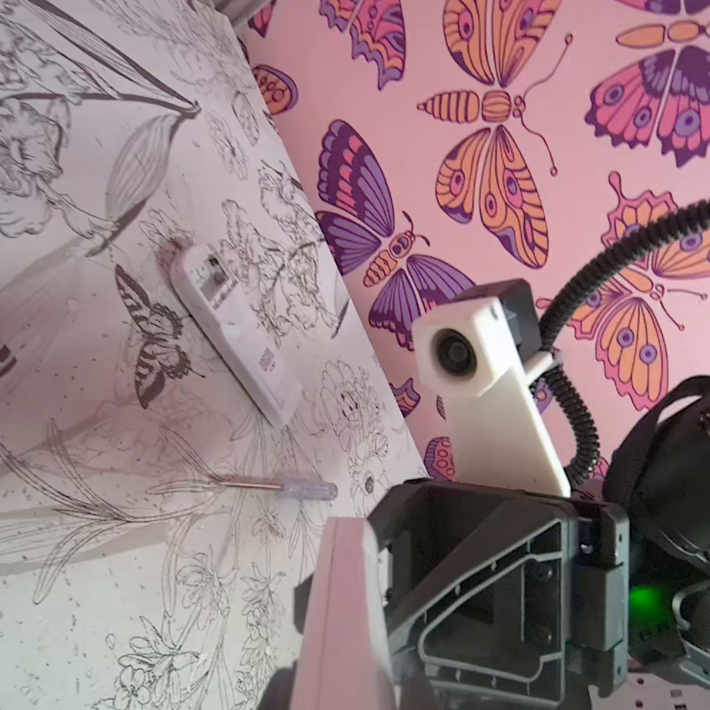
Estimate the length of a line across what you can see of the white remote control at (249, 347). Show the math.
True size ≈ 14.6 cm
Endpoints: (182, 251), (294, 411)
Size in pixels = √((294 - 182)² + (411 - 251)²) = 195 px
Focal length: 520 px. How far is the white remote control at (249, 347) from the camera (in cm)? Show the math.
Depth = focal length × true size / size in pixels = 520 × 14.6 / 195 = 38.9 cm
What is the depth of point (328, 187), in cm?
70.1
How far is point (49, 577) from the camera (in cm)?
24.6
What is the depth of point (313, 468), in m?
0.474
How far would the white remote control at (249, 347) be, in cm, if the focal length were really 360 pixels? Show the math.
Depth = focal length × true size / size in pixels = 360 × 14.6 / 195 = 27.0 cm
